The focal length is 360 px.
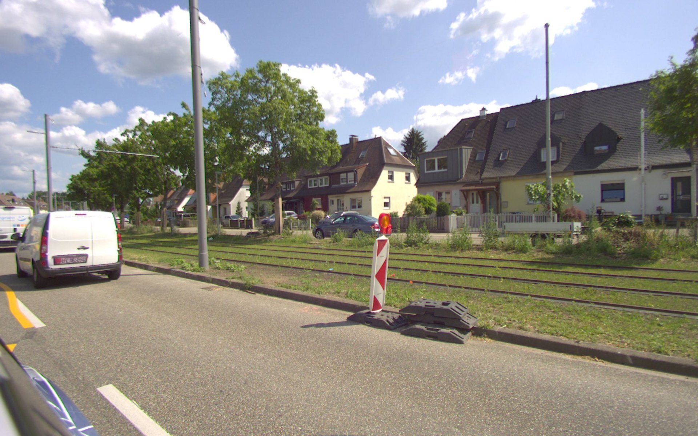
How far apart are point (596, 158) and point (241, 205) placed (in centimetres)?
4679

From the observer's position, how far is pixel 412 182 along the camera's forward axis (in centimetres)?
4024

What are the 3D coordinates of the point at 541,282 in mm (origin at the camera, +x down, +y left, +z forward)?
(1456, -4539, 8325)

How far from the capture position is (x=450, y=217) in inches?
944

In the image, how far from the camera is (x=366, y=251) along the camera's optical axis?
639 inches

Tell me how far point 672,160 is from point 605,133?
12.6 feet

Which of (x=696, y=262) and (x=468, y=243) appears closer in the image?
(x=696, y=262)

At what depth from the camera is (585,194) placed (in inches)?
927

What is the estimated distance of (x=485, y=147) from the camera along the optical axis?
30.1 m

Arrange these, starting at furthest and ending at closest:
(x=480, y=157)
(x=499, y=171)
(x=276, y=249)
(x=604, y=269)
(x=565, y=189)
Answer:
1. (x=480, y=157)
2. (x=499, y=171)
3. (x=565, y=189)
4. (x=276, y=249)
5. (x=604, y=269)

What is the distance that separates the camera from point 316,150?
20.4 m

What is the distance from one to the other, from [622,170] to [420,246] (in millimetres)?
15714

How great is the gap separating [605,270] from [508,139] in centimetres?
2171

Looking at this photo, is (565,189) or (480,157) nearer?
(565,189)

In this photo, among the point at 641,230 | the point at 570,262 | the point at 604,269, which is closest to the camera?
the point at 604,269

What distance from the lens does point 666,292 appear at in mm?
6911

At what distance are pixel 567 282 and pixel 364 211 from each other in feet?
92.1

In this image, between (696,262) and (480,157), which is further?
(480,157)

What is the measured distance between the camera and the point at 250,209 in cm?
5151

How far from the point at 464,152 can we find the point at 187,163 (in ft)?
76.1

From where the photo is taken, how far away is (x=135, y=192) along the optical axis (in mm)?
43525

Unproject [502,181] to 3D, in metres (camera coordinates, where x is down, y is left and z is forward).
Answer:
(-2.53, -11.69, 26.76)

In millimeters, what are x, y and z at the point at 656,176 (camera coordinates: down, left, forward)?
(-2267, -18318, 21217)
